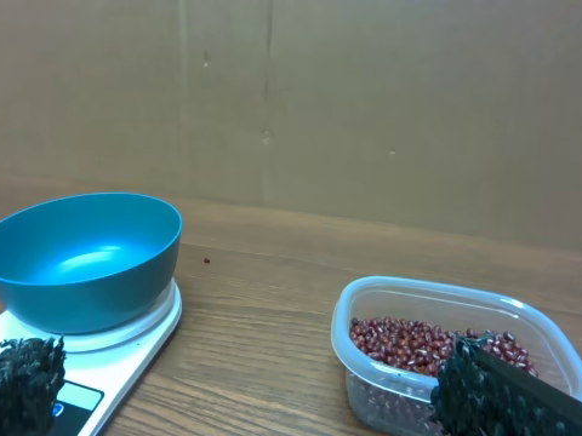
Is the blue bowl near (x=74, y=258) found on the right side of the jaws from the camera's view? Write 1 for yes and 0 for no. 0
Give the along-axis distance from the fingertip plane to the blue bowl near (x=74, y=258). Report lengths in cm. Approx. 27.1 centimeters
Looking at the image, is the white scale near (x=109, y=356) situated on the gripper's left or right? Left
The white scale: still ahead of the fingertips after they advance 9 centimeters in the direction they face? Write 1 for yes and 0 for no. 1
